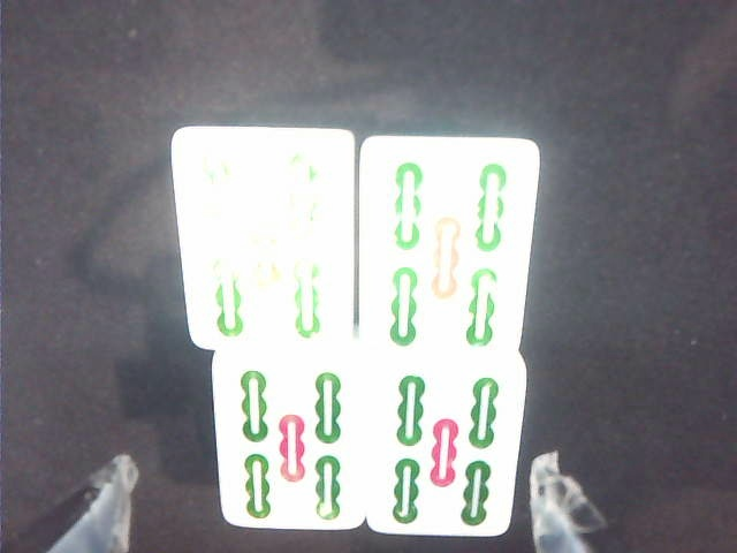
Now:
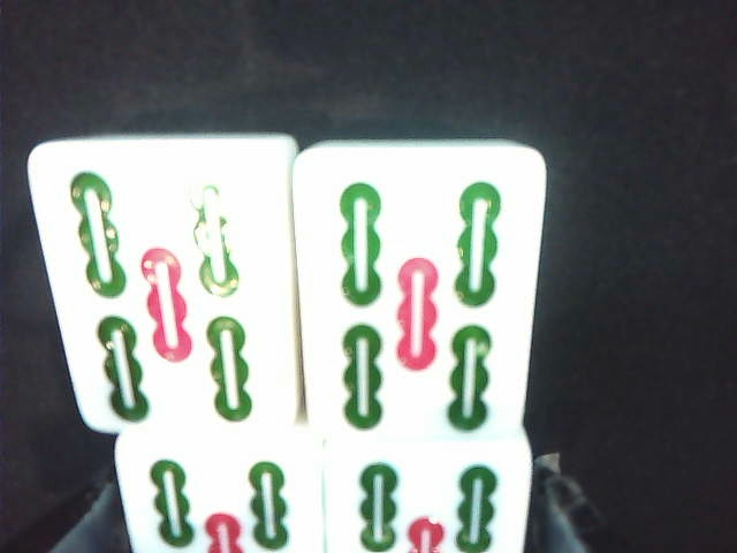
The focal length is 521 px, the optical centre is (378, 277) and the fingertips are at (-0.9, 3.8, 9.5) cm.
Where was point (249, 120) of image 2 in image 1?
[317, 120]
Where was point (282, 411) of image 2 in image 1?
[342, 331]
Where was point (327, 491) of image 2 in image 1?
[372, 396]
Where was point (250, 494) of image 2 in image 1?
[315, 398]
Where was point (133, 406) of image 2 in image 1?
[232, 326]
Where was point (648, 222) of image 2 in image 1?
[612, 202]
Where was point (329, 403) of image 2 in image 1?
[380, 325]
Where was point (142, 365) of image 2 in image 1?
[242, 294]
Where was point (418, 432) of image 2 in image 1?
[443, 348]
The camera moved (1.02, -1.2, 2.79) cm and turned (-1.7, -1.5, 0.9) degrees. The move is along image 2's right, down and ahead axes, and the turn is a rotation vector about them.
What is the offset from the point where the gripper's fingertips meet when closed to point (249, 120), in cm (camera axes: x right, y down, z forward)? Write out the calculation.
Match in image 1: (317, 120)
Lens distortion: small
Without the rotation = (317, 120) rotated by (1.7, 1.5, -0.9) degrees = (328, 104)
Parallax in x = 328 - 249 = 79 px
Pixels from centre = 328 - 378 = -50 px
Depth = (focal length * move right - pixels from centre * move ahead) / parallax = (521 * 1.02 - (-50) * 2.79) / 79 = (531.42 - (-139.5)) / 79 = 670.92 / 79 = 8.5 cm
Right of the camera = (x - centre x) * depth / focal length = (249 - 378) * 8.5 / 521 = -2.1 cm
Down from the camera = (y - centre y) * depth / focal length = (120 - 277) * 8.5 / 521 = -2.6 cm
Offset = (right, down, depth) - fingertips = (-2.1, -2.6, 8.5) - (-0.9, 3.8, 9.5) = (-1.2, -6.4, -1.0) cm
Would the fingertips close on that exact spot? no
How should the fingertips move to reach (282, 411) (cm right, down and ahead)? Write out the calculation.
Match in image 1: (342, 331)
Lens distortion: small
Without the rotation = (342, 331) rotated by (1.7, 1.5, -0.9) degrees = (356, 316)
Parallax in y = 316 - 411 = -95 px
Pixels from centre = 316 - 277 = 39 px
Depth = (focal length * move down - pixels from centre * move ahead) / parallax = (521 * (-1.2) - 39 * 2.79) / (-95) = (-625.2 - 108.81) / (-95) = -734.01 / (-95) = 7.7 cm
Right of the camera = (x - centre x) * depth / focal length = (282 - 378) * 7.7 / 521 = -1.4 cm
Down from the camera = (y - centre y) * depth / focal length = (411 - 277) * 7.7 / 521 = 2.0 cm
Offset = (right, down, depth) - fingertips = (-1.4, 2.0, 7.7) - (-0.9, 3.8, 9.5) = (-0.5, -1.8, -1.8) cm
Would the fingertips close on that exact spot? no
